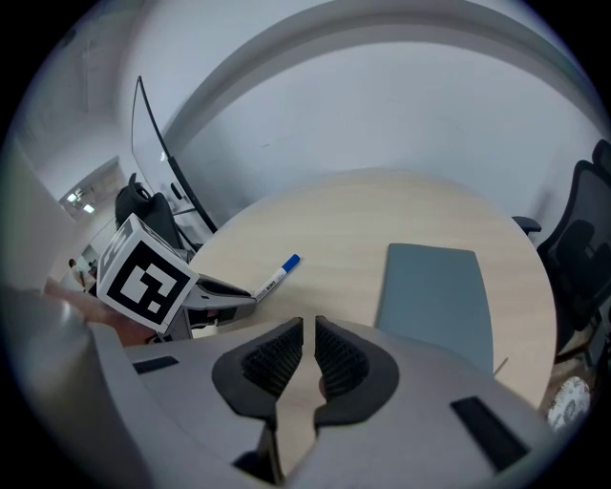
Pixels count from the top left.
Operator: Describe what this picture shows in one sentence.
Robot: A fisheye view from a gripper shows a light wooden table with a blue-capped marker and a flat grey-green rectangular item on it, with black chairs and a pale wall around it.
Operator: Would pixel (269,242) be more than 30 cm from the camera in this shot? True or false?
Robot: true
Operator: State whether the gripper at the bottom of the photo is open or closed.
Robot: The gripper is nearly closed, with only a narrow gap between its fingers.
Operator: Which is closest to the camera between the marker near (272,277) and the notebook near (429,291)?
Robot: the notebook
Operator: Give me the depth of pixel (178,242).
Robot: approx. 47.2 cm
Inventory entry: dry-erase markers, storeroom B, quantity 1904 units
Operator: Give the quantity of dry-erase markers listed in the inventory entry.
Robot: The inventory entry lists 1904 units.
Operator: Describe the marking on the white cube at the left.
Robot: The cube has a black-and-white square pattern like a fiducial tag.
